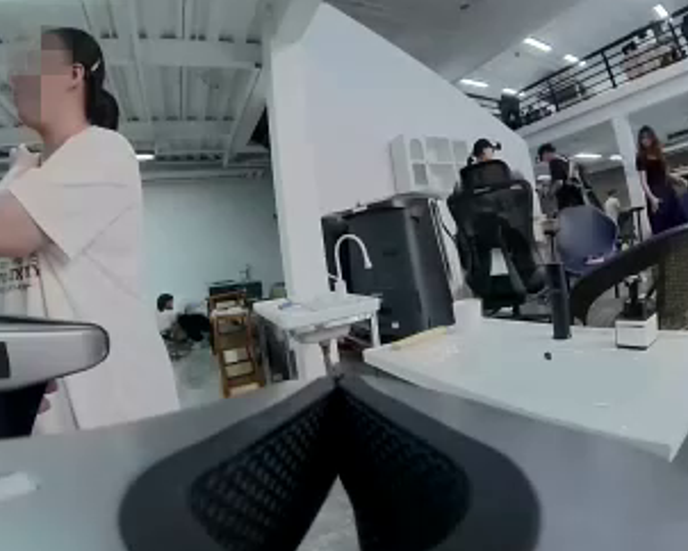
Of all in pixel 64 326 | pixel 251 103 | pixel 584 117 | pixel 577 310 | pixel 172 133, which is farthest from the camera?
pixel 584 117

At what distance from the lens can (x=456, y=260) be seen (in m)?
2.287

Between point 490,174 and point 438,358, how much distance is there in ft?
4.538

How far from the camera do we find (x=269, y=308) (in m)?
1.943

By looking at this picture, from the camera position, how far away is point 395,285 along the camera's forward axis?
2081 mm

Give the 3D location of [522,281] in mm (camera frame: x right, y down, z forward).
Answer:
(1001, 57, 1827)

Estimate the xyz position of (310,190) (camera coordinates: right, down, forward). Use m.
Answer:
(-0.219, -0.556, 2.200)

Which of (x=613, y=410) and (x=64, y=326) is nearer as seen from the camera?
(x=64, y=326)

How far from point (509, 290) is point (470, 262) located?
30.3 cm

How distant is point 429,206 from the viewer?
2.147m

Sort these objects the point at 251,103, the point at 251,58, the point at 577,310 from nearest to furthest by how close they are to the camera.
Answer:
the point at 577,310 < the point at 251,58 < the point at 251,103

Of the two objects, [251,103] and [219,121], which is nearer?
[251,103]

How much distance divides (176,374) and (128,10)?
316.7cm

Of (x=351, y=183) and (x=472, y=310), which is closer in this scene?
(x=472, y=310)

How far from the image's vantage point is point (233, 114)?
12.330ft

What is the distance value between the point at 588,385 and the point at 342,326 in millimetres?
1213

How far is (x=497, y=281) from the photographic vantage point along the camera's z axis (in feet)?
6.213

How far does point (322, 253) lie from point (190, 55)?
190.8 centimetres

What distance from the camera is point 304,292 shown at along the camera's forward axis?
86.25 inches

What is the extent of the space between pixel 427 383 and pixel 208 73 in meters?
3.343

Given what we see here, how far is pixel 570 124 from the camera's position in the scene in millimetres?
5178

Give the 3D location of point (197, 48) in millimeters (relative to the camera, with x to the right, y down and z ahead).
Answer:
(-1199, -1767, 2249)

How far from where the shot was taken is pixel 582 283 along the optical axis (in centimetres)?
88.4
